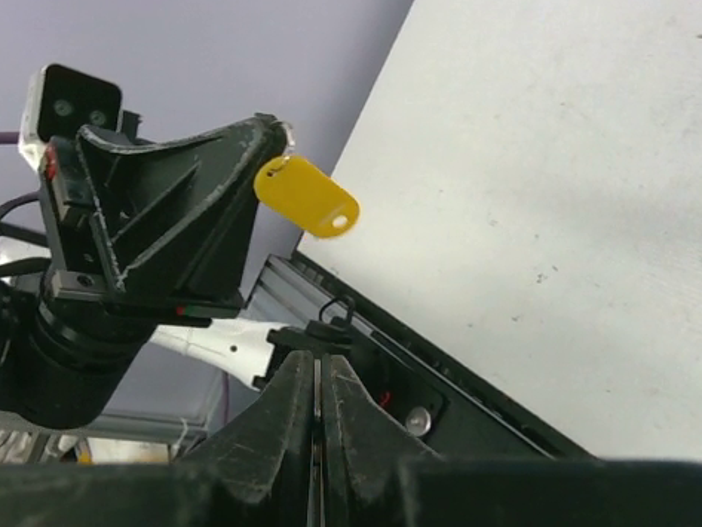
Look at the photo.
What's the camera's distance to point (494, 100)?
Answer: The distance between the lens and point (494, 100) is 642 millimetres.
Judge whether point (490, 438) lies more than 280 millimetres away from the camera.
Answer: Yes
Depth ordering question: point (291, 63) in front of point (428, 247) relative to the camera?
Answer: No
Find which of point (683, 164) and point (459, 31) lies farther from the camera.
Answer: Of point (683, 164) and point (459, 31), the one sitting further away is point (459, 31).
